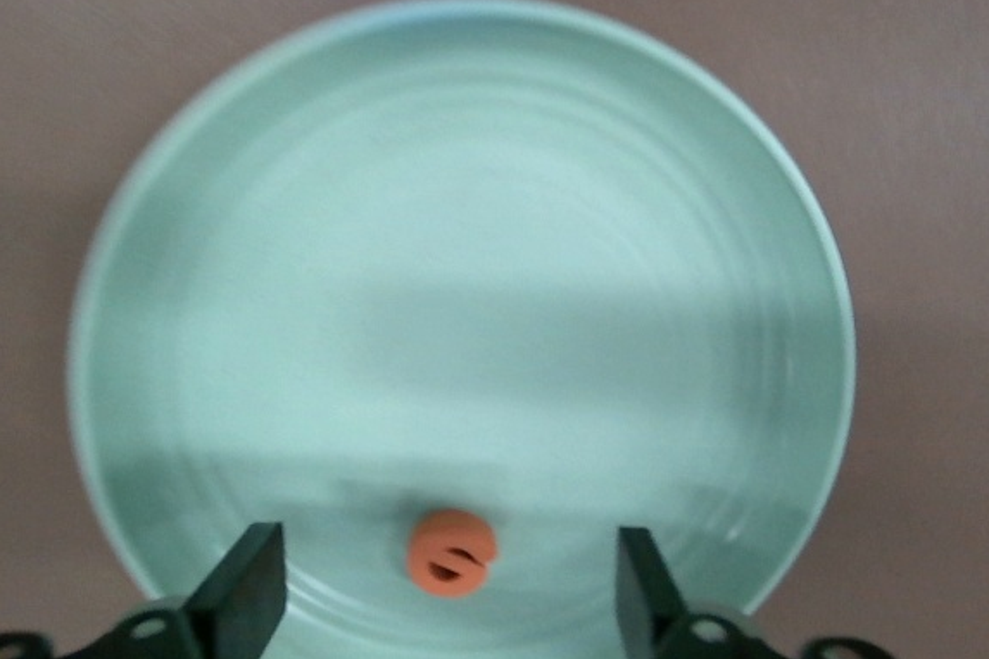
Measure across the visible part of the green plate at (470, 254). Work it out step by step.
Physical span ≈ 19.5 cm
Edges: (69, 358), (853, 358)
Span in the image = 853 − 69 = 784 px
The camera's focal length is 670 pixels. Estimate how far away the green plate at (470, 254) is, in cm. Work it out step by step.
Distance = focal length × physical span ÷ span in the image = 670 × 19.5 ÷ 784 = 16.7 cm
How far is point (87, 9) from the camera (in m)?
0.17
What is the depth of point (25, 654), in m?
0.10
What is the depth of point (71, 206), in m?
0.17
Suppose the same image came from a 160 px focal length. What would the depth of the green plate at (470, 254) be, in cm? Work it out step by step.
Distance = focal length × physical span ÷ span in the image = 160 × 19.5 ÷ 784 = 4.0 cm
